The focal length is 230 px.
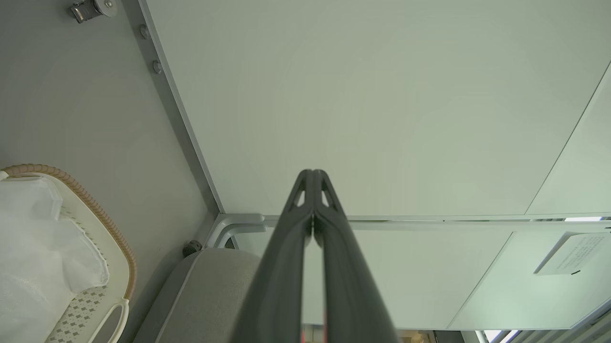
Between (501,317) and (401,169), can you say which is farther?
(501,317)

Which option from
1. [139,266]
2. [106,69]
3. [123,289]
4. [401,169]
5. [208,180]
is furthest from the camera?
[208,180]

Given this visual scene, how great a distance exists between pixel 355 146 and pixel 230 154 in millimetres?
395

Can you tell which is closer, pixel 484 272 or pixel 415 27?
pixel 415 27

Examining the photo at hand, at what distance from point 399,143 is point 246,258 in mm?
587

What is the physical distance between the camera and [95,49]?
0.48 metres

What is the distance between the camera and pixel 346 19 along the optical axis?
51.8cm

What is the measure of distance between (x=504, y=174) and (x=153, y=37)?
1.07m

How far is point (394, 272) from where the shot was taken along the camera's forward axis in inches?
41.07

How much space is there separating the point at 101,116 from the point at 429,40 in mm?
760

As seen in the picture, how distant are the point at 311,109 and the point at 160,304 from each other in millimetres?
684

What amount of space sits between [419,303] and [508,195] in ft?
2.46

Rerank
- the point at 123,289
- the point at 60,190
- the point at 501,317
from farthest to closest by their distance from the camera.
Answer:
the point at 501,317, the point at 123,289, the point at 60,190

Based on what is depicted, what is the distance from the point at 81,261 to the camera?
1.274ft

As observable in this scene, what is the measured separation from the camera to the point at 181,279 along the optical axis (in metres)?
0.67

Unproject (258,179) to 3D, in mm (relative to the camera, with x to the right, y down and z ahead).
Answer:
(-163, 54, 801)

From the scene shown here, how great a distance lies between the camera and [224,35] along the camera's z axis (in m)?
0.56

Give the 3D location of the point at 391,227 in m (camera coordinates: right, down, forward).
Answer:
(0.327, 0.245, 0.885)

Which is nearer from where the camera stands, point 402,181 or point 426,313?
point 402,181

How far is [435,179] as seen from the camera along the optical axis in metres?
0.74

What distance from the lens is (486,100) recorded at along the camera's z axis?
581 millimetres

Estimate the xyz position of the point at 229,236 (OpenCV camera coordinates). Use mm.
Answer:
(-304, 288, 920)

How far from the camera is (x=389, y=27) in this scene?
0.52 meters
